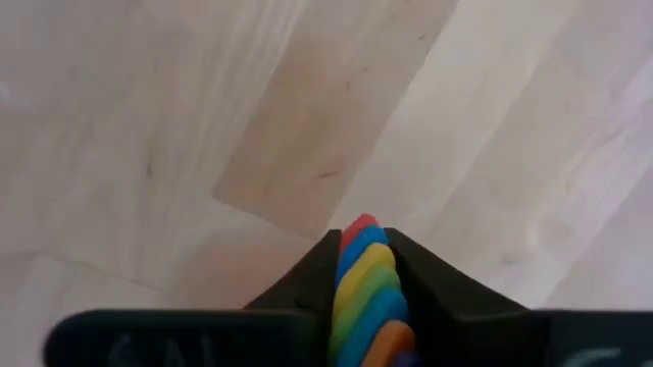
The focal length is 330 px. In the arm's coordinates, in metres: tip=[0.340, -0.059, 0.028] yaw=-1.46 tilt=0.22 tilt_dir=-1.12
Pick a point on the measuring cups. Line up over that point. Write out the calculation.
Measuring cups: pixel (369, 291)
Where the gripper would land: (336, 206)
Error right in the picture ≈ -0.008 m (measured parallel to the ground, though from here the point appears right of the landing spot)
Error up in the picture ≈ 0.004 m
Picture right, in the arm's axes = (cos(yaw), sin(yaw)) = (cos(-1.46), sin(-1.46)) = (0.111, -0.994)
Picture up, in the arm's axes = (-sin(yaw), cos(yaw)) = (0.994, 0.111)
Move = error right × picture right + error up × picture up = -0.008 × (0.111, -0.994) + 0.004 × (0.994, 0.111) = (0.003, 0.008) m
Target = tip + move = (0.340, -0.059) + (0.003, 0.008) = (0.343, -0.051) m
Length of the move = √(0.003² + 0.008²) = 0.009 m
Lined up already (within 0.02 m)? 0.009 < 0.02, so yes
